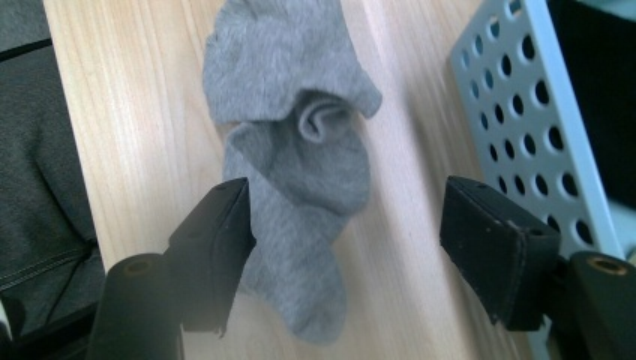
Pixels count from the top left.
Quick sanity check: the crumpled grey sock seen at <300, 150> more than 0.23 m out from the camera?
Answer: No.
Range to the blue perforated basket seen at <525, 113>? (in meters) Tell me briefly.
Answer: The depth is 0.113 m.
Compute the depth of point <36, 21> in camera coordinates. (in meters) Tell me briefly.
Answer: Maybe 0.882 m.
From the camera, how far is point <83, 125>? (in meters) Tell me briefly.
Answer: The depth is 0.185 m.
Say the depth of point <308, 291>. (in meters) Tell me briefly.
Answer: It's 0.163 m away.
